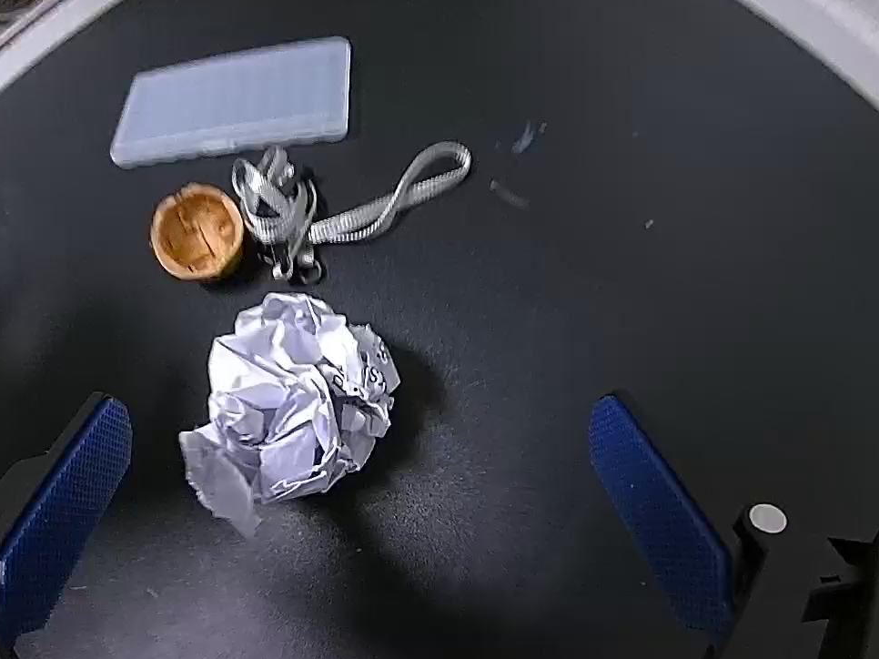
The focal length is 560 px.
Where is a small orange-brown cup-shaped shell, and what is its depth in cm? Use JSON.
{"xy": [197, 233], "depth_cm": 19.9}
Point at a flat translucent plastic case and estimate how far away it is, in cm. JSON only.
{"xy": [237, 103], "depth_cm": 22.9}
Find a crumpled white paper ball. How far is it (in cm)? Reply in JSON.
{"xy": [291, 403], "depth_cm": 13.1}
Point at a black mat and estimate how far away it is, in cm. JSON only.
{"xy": [629, 83], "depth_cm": 20.7}
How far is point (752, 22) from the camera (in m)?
0.21
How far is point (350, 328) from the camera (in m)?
0.14
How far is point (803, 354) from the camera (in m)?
0.14
